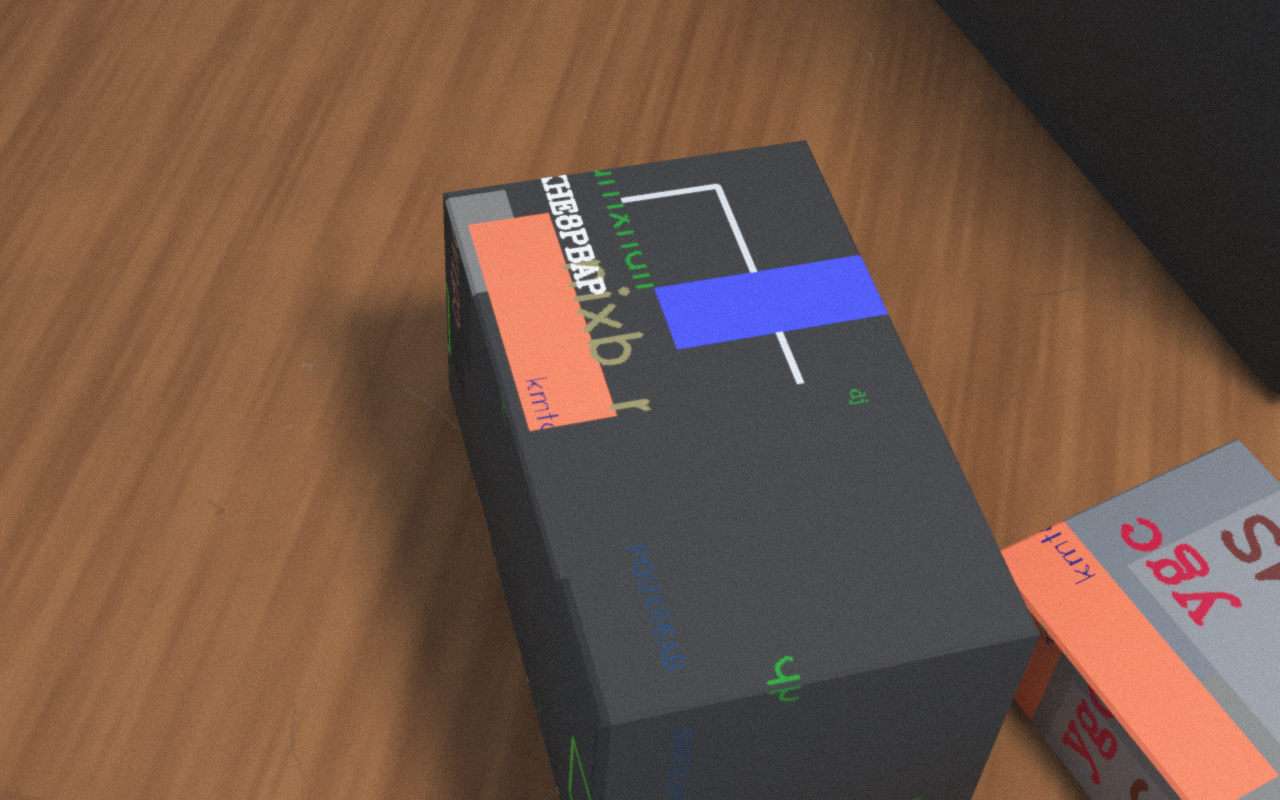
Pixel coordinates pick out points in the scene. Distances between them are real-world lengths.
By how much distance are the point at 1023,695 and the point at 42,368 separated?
231mm

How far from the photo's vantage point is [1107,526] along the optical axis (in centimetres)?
38.0

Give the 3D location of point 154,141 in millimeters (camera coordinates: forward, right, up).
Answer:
(476, -125, 66)

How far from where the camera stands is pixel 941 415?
0.434m

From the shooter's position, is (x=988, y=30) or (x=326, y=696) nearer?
(x=326, y=696)

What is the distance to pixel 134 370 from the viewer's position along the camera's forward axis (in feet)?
1.404

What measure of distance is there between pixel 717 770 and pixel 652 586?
3.6cm

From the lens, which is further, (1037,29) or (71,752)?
(1037,29)

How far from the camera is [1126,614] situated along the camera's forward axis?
14.42 inches

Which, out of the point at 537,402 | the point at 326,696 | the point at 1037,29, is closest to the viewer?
the point at 537,402

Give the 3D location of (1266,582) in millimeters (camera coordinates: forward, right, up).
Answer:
(373, 126, -37)

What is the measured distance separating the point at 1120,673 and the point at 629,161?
7.66 inches

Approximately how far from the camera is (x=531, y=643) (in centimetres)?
36.6

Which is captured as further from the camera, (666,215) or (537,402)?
(666,215)

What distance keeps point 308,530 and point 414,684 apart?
0.046 m

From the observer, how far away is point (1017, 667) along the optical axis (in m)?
0.328

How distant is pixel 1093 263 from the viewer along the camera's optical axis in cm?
46.8

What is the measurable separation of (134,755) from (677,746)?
11.7 centimetres

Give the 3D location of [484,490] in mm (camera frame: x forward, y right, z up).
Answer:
(397, -33, -19)

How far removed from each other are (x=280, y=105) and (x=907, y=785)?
24.9 cm

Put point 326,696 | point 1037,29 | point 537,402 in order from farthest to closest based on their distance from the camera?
point 1037,29
point 326,696
point 537,402

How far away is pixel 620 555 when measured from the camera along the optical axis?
0.325 meters

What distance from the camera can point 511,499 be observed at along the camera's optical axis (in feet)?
1.177
